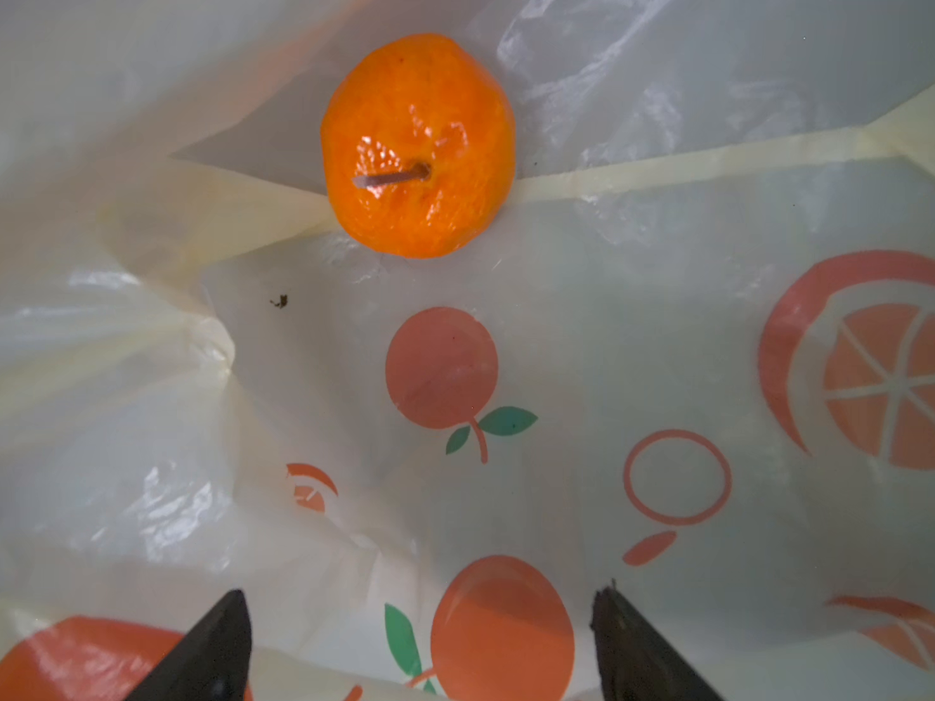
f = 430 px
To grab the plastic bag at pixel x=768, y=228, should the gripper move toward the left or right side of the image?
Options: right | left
right
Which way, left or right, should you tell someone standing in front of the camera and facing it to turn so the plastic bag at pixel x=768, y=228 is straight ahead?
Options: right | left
left
